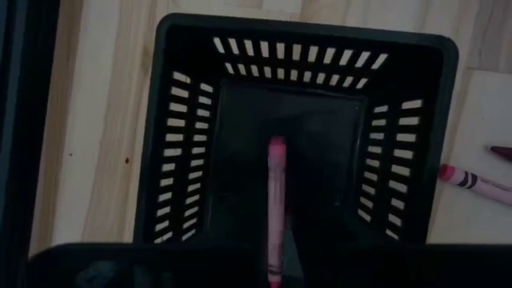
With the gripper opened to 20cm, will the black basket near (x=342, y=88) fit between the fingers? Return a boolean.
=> True
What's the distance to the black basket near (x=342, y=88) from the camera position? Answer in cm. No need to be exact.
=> The depth is 14cm.
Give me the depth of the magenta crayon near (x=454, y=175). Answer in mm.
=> 137mm or so.
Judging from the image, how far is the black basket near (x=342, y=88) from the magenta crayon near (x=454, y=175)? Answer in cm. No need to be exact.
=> About 8cm.
